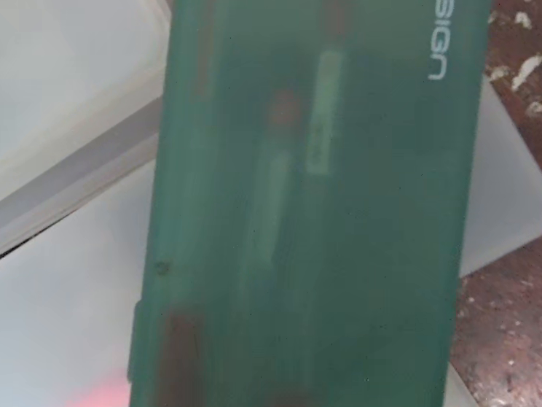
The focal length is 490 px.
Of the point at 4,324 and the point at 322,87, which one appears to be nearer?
the point at 322,87

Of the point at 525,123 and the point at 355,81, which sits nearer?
the point at 355,81

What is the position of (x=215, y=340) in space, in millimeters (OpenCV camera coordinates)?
(-13, 29, 113)

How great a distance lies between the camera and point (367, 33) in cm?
10.4

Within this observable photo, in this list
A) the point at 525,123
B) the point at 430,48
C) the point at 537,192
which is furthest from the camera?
the point at 525,123

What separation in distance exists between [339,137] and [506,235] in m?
0.054

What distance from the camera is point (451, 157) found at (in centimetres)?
10.3

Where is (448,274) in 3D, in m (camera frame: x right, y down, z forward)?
(0.037, 0.014, 0.105)

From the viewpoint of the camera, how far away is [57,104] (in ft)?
0.423

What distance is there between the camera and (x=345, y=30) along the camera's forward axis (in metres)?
0.105

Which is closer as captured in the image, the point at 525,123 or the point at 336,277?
the point at 336,277

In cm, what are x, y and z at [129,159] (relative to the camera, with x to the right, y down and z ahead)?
(-4.5, -1.3, 15.3)

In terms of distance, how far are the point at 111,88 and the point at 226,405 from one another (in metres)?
0.078

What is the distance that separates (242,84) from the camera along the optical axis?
109mm

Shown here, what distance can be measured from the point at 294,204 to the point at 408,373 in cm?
4.1

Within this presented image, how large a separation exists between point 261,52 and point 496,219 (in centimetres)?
7.2

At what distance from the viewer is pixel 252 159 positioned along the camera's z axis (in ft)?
0.360

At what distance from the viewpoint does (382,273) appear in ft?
0.351

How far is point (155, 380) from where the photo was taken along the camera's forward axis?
0.381 ft

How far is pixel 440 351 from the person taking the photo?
0.106 metres

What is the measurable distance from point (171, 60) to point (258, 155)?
29 mm

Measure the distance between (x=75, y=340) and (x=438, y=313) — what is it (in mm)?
110

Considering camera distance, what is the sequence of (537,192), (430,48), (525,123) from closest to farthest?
1. (430,48)
2. (537,192)
3. (525,123)
